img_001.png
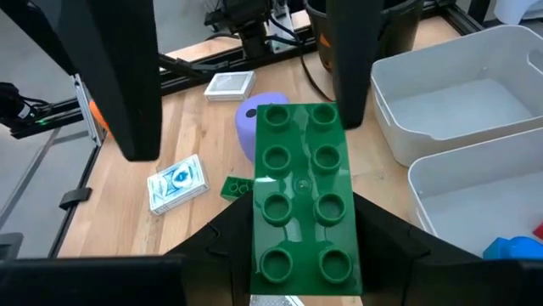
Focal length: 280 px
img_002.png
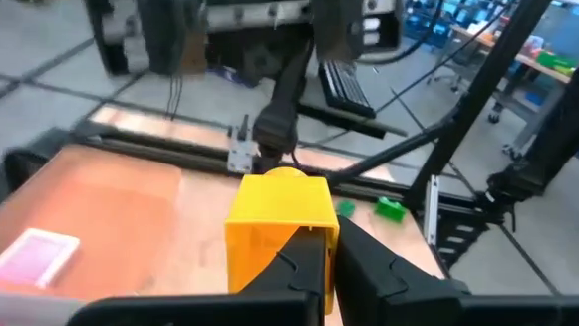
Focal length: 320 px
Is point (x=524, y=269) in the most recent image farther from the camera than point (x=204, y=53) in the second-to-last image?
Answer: yes
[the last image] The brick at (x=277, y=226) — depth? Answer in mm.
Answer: about 90 mm
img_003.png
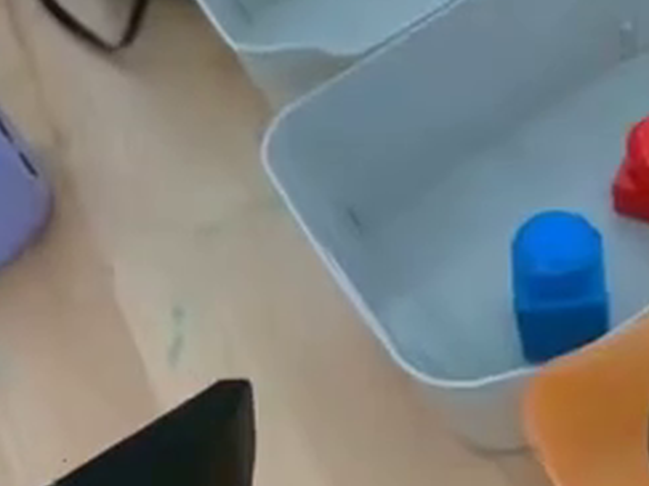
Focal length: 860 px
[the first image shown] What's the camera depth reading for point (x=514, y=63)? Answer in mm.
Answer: about 357 mm
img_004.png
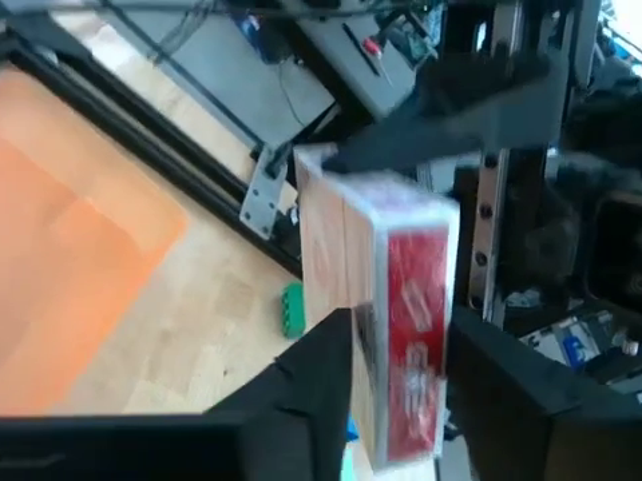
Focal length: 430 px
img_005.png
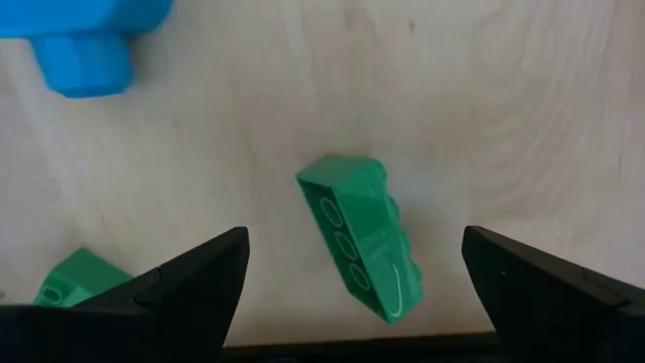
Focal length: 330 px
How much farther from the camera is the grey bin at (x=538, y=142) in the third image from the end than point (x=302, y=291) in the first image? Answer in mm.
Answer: 303 mm
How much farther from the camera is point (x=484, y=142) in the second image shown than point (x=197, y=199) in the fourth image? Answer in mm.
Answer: 3272 mm
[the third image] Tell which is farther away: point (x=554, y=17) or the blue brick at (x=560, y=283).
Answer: point (x=554, y=17)
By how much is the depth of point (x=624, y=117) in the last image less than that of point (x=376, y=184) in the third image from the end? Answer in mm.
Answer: 239 mm
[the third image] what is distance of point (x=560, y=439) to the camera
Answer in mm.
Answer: about 267 mm
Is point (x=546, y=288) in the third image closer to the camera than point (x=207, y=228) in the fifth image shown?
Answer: no
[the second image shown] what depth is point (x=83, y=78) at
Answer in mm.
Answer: about 2488 mm
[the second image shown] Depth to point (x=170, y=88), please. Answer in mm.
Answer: about 2734 mm
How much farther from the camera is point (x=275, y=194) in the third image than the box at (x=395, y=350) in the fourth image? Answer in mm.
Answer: 320 mm
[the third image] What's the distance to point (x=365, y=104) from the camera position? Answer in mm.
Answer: about 335 mm
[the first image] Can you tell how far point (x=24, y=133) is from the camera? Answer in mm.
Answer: about 666 mm
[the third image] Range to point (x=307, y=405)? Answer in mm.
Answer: about 345 mm
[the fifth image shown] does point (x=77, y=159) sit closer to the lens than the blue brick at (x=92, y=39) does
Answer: no
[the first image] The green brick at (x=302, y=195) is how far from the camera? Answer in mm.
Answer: about 85 mm
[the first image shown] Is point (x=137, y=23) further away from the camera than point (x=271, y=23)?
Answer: no
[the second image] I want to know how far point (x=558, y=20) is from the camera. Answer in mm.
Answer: about 3738 mm
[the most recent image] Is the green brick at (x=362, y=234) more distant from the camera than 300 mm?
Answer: no
